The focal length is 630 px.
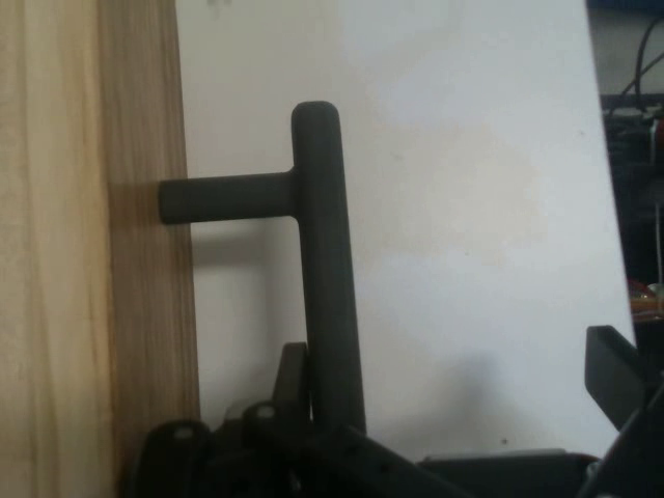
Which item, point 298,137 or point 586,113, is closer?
point 298,137

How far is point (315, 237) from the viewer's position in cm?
16.6

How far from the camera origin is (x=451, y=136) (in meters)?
0.262

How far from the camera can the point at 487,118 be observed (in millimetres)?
264

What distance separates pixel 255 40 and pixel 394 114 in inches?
2.57

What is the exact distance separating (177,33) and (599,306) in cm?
20.4

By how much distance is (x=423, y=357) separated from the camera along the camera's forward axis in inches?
9.90

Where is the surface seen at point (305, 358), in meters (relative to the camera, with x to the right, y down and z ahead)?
(-0.007, 0.029, 0.165)

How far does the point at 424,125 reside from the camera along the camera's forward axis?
262 mm

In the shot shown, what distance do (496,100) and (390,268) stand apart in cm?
8.4

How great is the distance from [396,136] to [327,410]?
138 mm

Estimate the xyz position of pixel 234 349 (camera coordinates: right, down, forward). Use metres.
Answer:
(-0.039, 0.040, 0.248)

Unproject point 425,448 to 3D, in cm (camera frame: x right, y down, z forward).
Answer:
(3.7, 7.9, 24.8)

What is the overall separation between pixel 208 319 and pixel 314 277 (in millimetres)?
98

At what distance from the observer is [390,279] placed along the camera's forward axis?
10.02 inches

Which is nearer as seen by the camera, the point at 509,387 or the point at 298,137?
the point at 298,137

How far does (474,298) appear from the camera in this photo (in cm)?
25.5

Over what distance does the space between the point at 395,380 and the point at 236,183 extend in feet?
0.380

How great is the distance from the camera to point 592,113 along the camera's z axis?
267 millimetres

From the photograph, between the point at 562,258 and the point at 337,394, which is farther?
the point at 562,258

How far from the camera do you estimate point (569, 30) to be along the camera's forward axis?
27.0 centimetres
